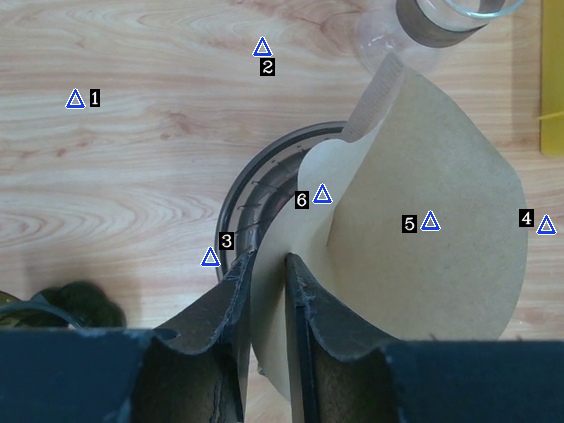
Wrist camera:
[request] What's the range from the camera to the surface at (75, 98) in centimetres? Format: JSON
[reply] {"answer_cm": 34.2}
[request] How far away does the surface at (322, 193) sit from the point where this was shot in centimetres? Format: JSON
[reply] {"answer_cm": 15.2}
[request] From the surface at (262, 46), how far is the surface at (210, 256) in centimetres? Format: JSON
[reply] {"answer_cm": 20.2}
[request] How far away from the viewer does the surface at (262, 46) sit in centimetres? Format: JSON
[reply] {"answer_cm": 35.2}
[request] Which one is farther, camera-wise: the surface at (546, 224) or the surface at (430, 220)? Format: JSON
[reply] {"answer": "surface at (546, 224)"}
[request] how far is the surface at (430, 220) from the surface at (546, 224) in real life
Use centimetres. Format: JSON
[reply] {"answer_cm": 31.4}
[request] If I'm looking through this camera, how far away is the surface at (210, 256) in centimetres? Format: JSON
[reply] {"answer_cm": 36.3}
